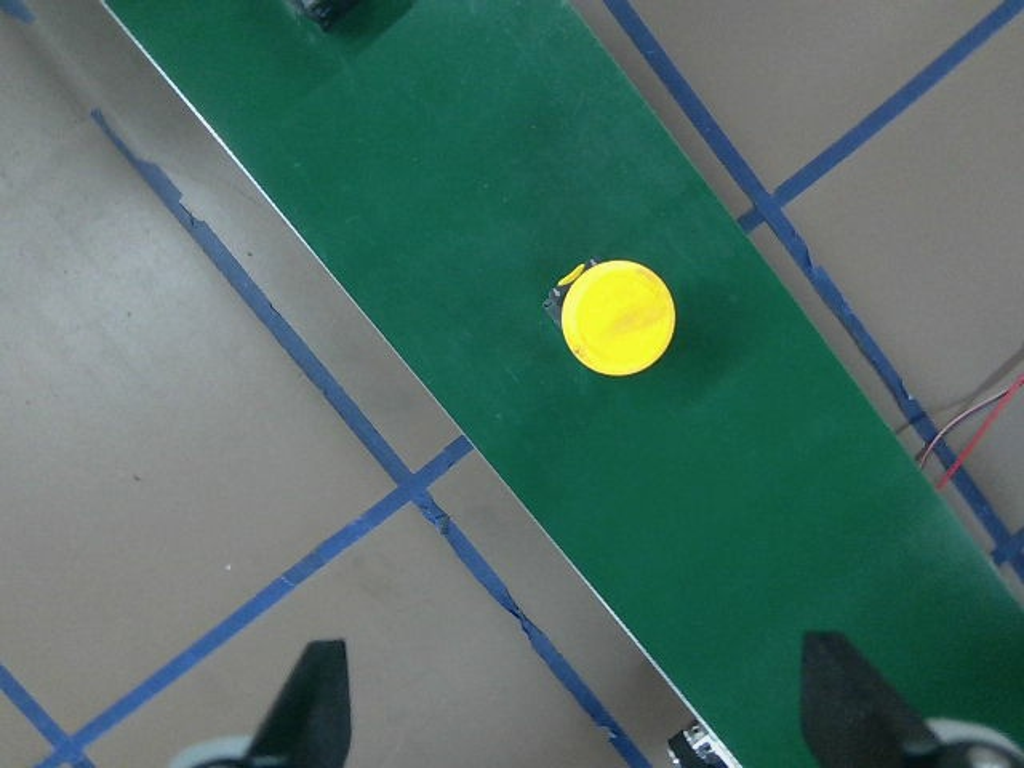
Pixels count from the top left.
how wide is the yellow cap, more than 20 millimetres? Yes.
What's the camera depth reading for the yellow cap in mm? It's 278 millimetres away.
